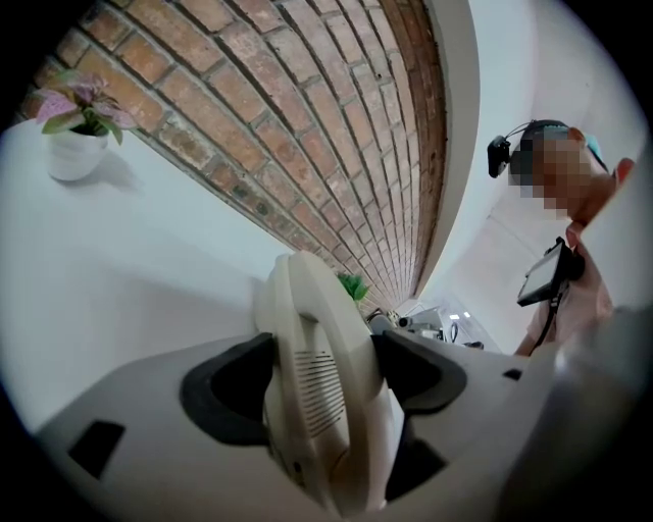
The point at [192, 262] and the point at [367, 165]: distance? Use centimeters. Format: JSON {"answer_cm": 43.0}
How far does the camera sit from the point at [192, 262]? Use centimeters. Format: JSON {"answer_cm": 14.9}
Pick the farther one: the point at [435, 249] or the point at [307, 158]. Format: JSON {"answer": "point at [435, 249]"}
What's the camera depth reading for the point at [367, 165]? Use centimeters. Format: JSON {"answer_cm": 36.7}
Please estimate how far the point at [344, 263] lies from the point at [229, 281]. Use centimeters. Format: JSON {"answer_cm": 49.6}
